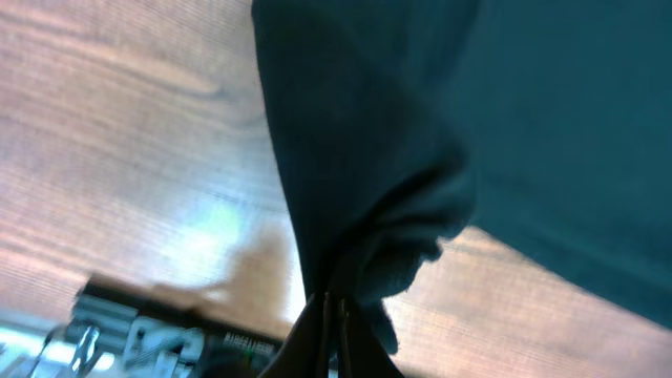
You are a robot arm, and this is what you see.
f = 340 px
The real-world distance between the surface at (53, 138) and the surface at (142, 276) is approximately 13.2cm.
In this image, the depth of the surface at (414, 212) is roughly 26.8cm.
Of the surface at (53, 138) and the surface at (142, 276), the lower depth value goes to the surface at (53, 138).
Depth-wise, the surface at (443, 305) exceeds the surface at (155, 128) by 7.2cm.
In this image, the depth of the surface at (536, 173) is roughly 27.4cm.
